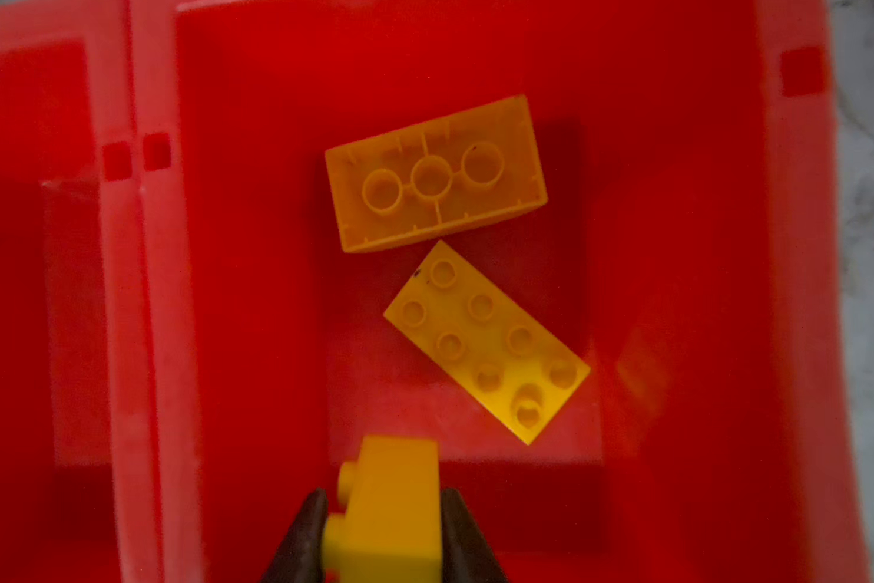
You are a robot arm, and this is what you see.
closer_to_gripper the end bin seen at 793,243 or the studs-up long yellow brick seen at 487,341	The studs-up long yellow brick.
the upturned long yellow brick seen at 434,175 axial distance ahead of gripper	0.06m.
required vertical TCP shift to the upturned long yellow brick seen at 434,175, wrist frame	0.06m up.
the square yellow brick seen at 395,554 distance from fingertips	0.02m.
the upturned long yellow brick seen at 434,175 side relative to gripper (left/right)	Right.
